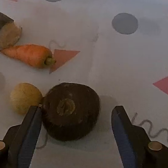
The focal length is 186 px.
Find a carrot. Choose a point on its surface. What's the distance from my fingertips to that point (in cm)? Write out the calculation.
Where the fingertips would meet: at (77, 111), depth ≈ 12.9 cm
Carrot: at (29, 55), depth ≈ 15.8 cm
Ahead = object depth - fingertip depth = 15.8 - 12.9 = 2.9 cm
Right of the fingertips ≈ -4.2 cm
Down from the fingertips ≈ -4.1 cm
Distance = √(ahead² + right² + down²) = √(2.9² + (-4.2)² + (-4.1)²) = 6.5 cm
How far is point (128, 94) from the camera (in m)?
0.152
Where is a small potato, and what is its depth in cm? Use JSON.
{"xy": [25, 98], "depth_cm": 13.0}
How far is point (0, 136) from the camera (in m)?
0.125
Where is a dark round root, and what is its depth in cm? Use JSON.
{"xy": [70, 111], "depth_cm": 11.9}
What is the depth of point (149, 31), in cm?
19.5
